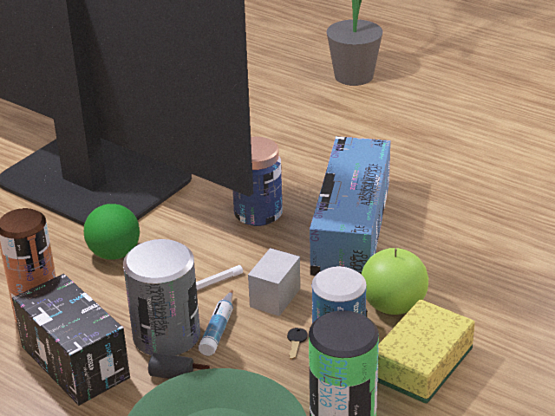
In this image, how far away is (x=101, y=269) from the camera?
4.452 feet

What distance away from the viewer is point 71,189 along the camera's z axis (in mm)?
1482

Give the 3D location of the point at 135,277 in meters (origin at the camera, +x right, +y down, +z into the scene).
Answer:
(-0.145, 0.072, 1.170)

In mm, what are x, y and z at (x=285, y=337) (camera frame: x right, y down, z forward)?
(9, 142, 1249)

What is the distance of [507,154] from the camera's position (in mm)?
1542

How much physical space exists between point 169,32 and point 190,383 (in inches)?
15.56

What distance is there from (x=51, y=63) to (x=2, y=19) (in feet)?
0.38

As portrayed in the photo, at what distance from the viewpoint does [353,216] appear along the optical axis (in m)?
1.32

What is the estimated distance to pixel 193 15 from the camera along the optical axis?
1246 millimetres

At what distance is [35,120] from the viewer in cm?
164.9

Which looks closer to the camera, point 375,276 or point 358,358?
point 358,358

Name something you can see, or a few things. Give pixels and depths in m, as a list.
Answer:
- key (296, 340): 1.241 m
- jar (264, 186): 1.382 m

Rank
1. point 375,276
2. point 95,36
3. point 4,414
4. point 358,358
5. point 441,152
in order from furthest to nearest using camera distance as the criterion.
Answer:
point 441,152 → point 95,36 → point 375,276 → point 4,414 → point 358,358

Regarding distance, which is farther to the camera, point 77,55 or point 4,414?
point 77,55

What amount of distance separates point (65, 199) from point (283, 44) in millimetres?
523

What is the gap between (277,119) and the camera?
64.37 inches

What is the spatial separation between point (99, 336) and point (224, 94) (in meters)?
0.31

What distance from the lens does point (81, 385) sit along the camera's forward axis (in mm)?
1160
